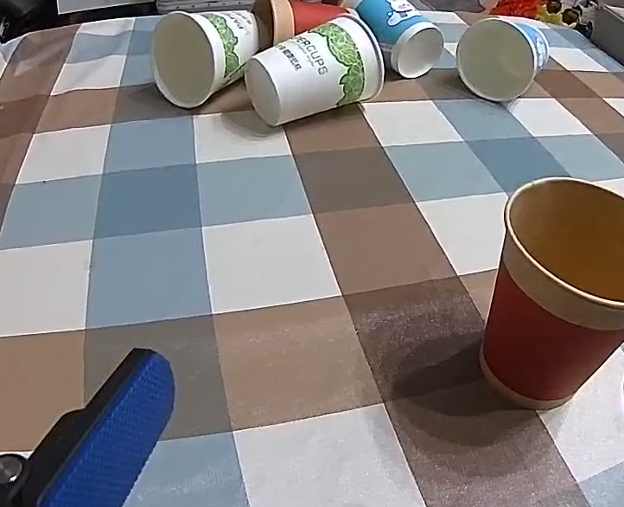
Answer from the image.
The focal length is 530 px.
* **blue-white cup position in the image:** (x=395, y=25)
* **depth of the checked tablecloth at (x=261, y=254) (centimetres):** 27.5
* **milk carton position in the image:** no milk carton in view
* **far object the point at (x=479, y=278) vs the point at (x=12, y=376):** point at (x=479, y=278)
